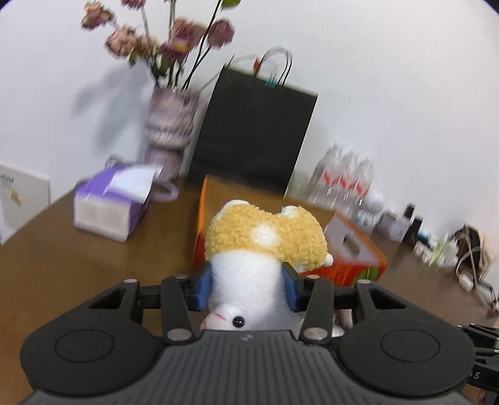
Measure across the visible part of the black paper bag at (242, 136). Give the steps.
True size ≈ 24.8 cm
Endpoints: (202, 124), (298, 153)
Size in pixels = √((298 − 202)² + (153 − 124)²) = 100 px
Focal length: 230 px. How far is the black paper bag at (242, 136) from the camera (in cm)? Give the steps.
Depth = focal length × true size ÷ size in pixels = 230 × 24.8 ÷ 100 = 57.0 cm
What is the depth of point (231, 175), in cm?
58.5
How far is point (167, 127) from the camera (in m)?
0.512
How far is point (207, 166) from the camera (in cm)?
57.0
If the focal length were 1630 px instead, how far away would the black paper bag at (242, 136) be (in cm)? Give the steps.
Depth = focal length × true size ÷ size in pixels = 1630 × 24.8 ÷ 100 = 404.2 cm
